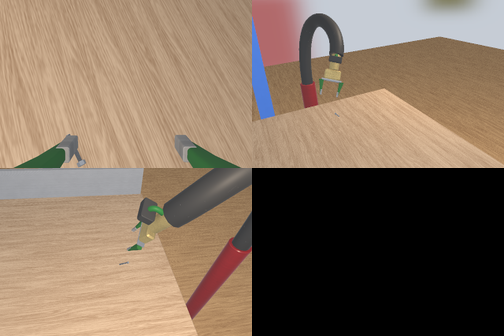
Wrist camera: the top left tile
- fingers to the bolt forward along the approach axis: 72 millimeters
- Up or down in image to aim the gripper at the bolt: Down
